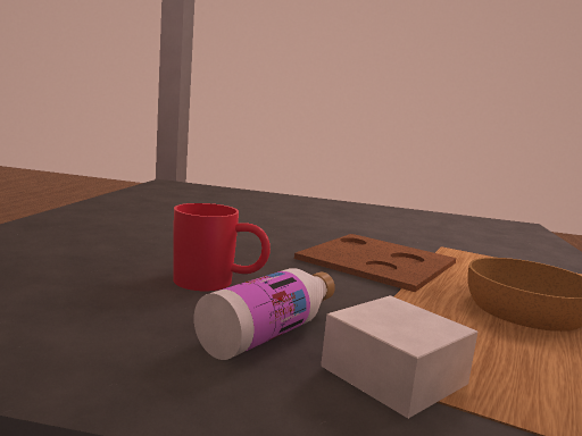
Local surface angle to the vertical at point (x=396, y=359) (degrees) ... 0
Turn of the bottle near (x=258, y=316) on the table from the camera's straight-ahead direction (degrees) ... 37
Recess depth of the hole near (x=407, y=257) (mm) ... 7
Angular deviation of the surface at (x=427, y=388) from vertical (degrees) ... 0
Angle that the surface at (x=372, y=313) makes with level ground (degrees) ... 0
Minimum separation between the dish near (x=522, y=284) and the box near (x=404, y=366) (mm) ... 158
